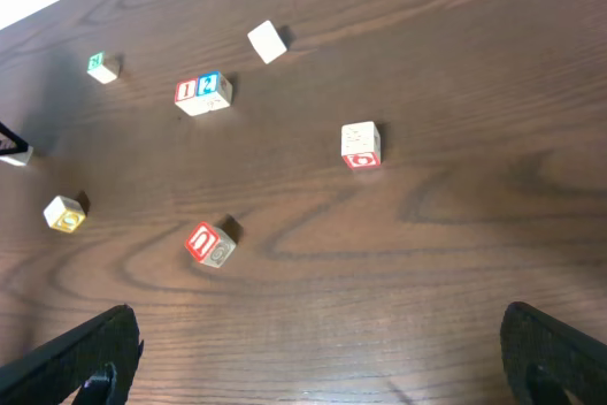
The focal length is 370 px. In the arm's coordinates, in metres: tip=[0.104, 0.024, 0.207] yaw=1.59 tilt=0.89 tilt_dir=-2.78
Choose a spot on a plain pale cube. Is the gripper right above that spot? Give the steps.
Plain pale cube: at (267, 43)
Spot straight below the gripper: (423, 345)
Gap right in the picture ≈ -0.140 m
Gap up in the picture ≈ 0.324 m
Picture right, in the arm's axes = (cos(yaw), sin(yaw)) = (cos(1.59), sin(1.59)) = (-0.019, 1.000)
Picture up, in the arm's axes = (-sin(yaw), cos(yaw)) = (-1.000, -0.019)
Move = gap right × picture right + gap up × picture up = -0.140 × (-0.019, 1.000) + 0.324 × (-1.000, -0.019) = (-0.321, -0.146) m
Goal = tip + move = (0.104, 0.024) + (-0.321, -0.146) = (-0.217, -0.122) m
Distance to move = √((-0.321)² + (-0.146)²) = 0.353 m
Lined up (within 0.02 m)? 0.353 ≥ 0.02, so no
